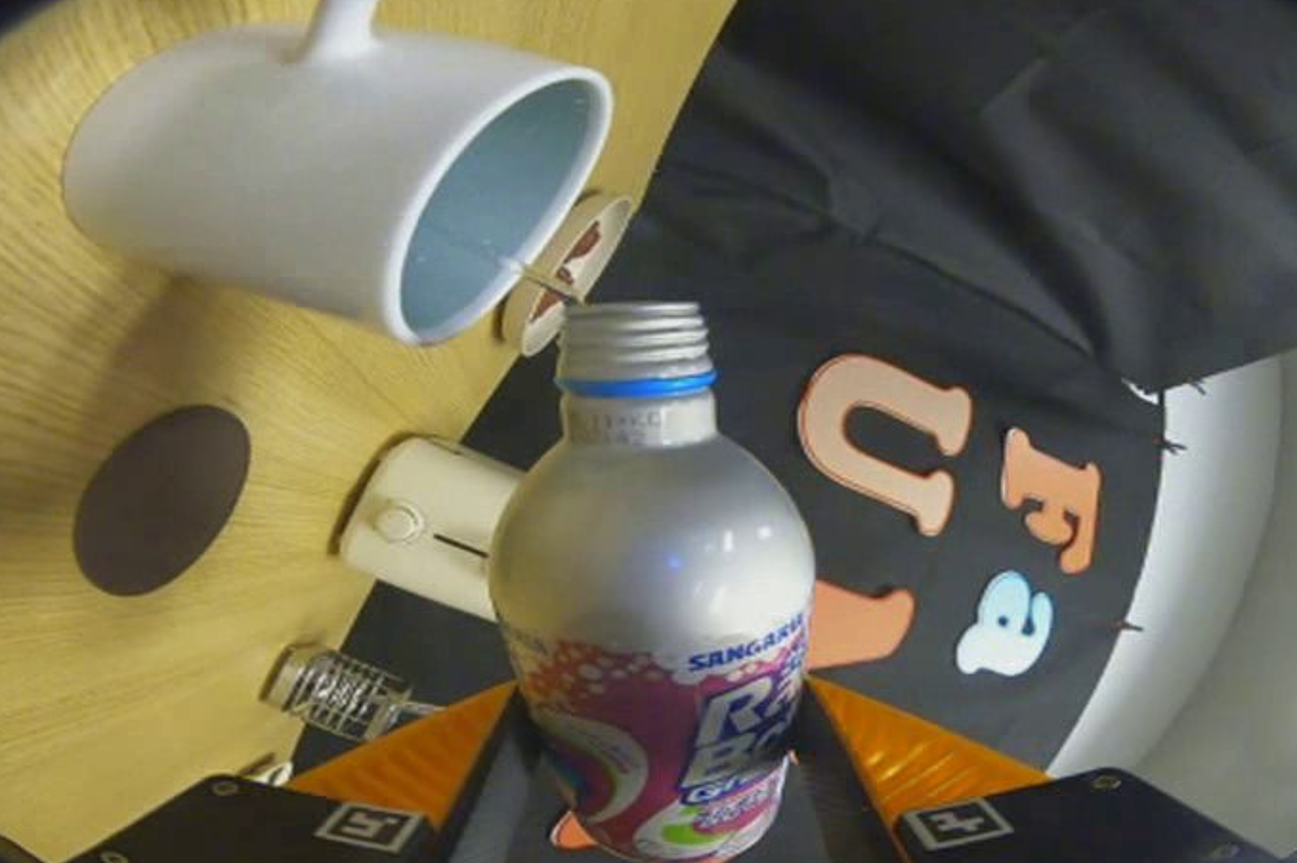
Reading the picture upward from its lower edge, which comes last, the silver bottle near <654, 566> or the white cup? The white cup
To bring the silver bottle near <654, 566> toward the white cup, should the gripper drag it leftward in the image? Yes
If a robot misplaced the silver bottle near <654, 566> onto the white cup's location, which direction in the image fixes it, left or right? Right
